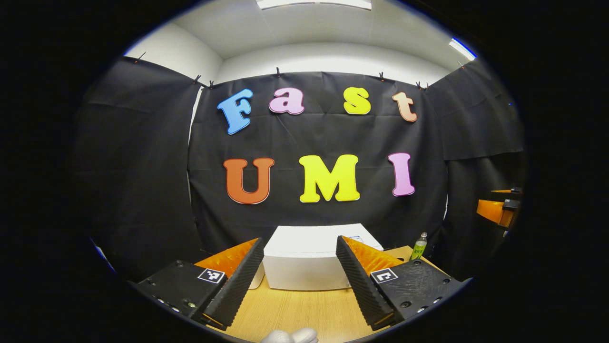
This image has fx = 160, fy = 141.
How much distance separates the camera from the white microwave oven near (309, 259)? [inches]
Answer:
Depth: 15.4 inches.
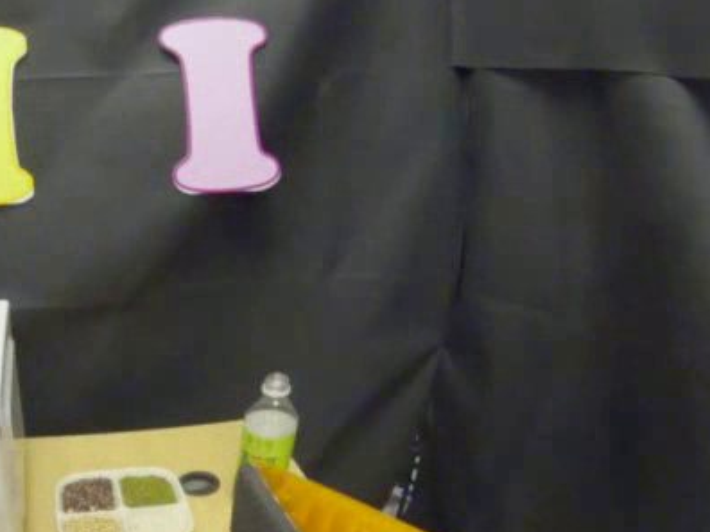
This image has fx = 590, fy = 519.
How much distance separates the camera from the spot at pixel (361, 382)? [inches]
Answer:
Depth: 42.4 inches.
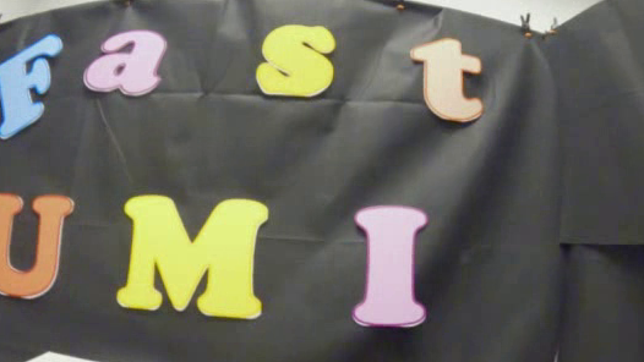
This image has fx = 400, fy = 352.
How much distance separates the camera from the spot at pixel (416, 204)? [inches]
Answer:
Depth: 35.1 inches.
